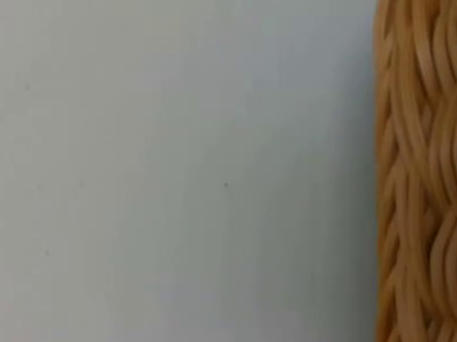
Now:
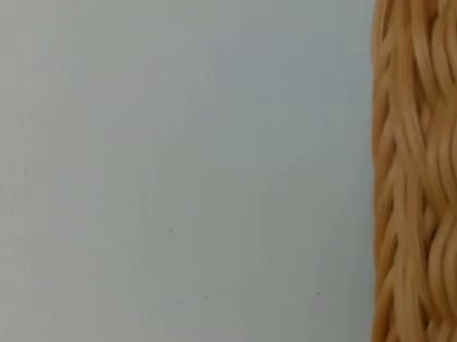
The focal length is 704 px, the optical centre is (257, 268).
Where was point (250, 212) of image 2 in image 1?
[128, 75]
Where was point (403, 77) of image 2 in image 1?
moved
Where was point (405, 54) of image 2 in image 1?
moved
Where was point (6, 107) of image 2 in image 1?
out of view
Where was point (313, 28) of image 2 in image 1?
out of view
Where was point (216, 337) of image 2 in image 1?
[84, 241]
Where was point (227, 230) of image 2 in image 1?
[96, 98]
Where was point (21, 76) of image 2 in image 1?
out of view
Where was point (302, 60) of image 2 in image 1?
out of view
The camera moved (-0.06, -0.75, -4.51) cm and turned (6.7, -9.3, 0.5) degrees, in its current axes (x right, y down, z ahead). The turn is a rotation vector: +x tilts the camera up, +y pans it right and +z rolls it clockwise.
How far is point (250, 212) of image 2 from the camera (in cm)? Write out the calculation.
Same point in image 1: (128, 75)
Lens distortion: small
Without the rotation = (128, 75) rotated by (-6.7, 9.3, -0.5) degrees = (244, 164)
Shift in y = 164 - 212 = -48 px
Pixels from centre = 164 - 268 = -104 px
Depth = (focal length * move down - pixels from centre * move ahead) / shift = (704 * (-0.75) - (-104) * (-4.51)) / (-48) = (-528 - 469.04) / (-48) = -997.04 / (-48) = 20.8 cm
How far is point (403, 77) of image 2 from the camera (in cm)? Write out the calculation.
Same point in image 1: it moved, so can't triangulate
Estimated depth ~ 12.5 cm
